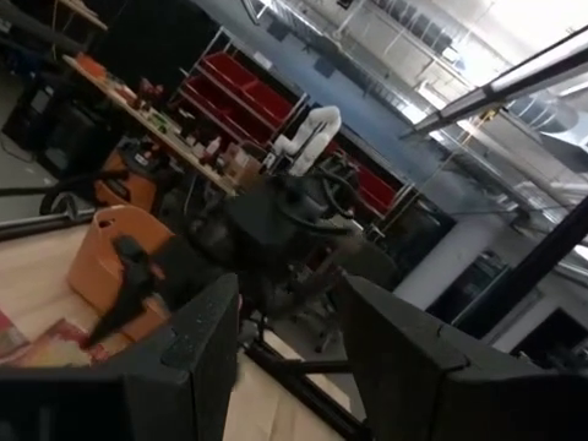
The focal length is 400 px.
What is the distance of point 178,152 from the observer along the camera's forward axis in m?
2.869

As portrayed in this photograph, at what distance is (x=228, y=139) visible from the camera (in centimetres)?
374.4

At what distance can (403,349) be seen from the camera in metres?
0.071

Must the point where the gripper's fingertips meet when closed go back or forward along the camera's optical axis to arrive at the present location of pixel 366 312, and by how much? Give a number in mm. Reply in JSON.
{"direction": "back", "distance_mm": 24}

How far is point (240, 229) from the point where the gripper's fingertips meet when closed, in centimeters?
22.6

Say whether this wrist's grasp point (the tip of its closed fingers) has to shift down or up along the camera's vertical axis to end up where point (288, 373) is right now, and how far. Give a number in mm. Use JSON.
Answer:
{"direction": "down", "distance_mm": 298}

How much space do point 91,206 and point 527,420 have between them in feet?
10.273

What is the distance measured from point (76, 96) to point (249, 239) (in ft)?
10.156

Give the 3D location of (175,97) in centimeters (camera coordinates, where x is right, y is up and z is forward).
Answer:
(-118.9, 123.4, 388.6)

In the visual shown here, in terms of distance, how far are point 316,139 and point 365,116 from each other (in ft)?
8.239

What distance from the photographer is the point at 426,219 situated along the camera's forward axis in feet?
16.859

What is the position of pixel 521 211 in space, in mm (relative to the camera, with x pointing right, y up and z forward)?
(2811, 113, 5188)

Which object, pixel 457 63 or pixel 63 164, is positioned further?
pixel 457 63

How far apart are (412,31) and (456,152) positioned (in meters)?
1.741

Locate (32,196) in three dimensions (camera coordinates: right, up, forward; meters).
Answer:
(-1.658, 0.152, 2.358)

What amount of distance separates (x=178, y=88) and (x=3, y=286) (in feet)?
12.658

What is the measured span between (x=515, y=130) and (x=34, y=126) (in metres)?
4.513

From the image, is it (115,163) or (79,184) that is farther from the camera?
(115,163)

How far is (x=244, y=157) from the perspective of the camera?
10.410 feet

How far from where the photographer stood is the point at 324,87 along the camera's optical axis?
4884 millimetres

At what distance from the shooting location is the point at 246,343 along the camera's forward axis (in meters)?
0.819

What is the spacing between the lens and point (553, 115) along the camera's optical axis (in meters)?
3.625

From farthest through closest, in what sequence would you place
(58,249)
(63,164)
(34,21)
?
(34,21) → (63,164) → (58,249)

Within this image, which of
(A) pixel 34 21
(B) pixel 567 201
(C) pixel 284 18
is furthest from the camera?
(C) pixel 284 18

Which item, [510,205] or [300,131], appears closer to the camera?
[300,131]

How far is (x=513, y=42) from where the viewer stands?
3454 millimetres

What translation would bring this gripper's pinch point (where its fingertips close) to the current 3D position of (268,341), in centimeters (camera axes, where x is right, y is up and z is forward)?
(-6.0, -26.3, 81.6)
